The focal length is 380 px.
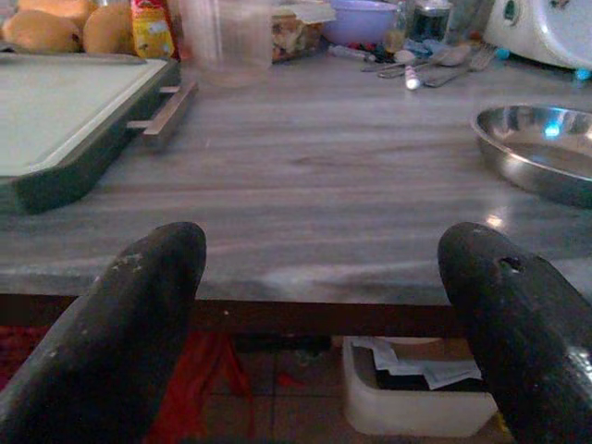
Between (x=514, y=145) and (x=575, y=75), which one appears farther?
(x=575, y=75)

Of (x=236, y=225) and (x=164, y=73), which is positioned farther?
(x=164, y=73)

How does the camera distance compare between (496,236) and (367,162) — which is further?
(367,162)

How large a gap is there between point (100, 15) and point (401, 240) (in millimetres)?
460

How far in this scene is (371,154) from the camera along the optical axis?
0.288 m

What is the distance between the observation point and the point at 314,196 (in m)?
0.237

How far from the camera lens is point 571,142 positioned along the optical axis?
299 mm

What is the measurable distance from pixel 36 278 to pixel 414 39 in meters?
0.640

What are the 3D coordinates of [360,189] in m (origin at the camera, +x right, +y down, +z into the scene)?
(0.040, -0.020, 0.246)

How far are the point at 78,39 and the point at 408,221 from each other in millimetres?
443

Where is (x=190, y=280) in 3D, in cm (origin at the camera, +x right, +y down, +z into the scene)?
(-2.7, 1.5, 9.2)

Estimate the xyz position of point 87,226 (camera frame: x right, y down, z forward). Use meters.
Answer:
(-0.115, 0.003, 0.204)

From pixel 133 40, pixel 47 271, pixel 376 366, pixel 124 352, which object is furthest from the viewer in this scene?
pixel 376 366

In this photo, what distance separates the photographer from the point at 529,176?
0.233 metres

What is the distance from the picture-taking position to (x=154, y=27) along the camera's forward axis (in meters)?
0.438

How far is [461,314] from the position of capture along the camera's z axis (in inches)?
3.51

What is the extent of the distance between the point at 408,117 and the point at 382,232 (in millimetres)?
189

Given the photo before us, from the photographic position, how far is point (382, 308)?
7.30 inches

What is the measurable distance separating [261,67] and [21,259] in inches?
13.12

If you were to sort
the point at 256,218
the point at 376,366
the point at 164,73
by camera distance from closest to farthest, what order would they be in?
the point at 256,218
the point at 164,73
the point at 376,366

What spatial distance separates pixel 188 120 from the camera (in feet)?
1.084

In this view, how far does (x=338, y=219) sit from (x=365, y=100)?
22.0 cm

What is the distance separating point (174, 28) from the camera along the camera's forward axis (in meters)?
0.456
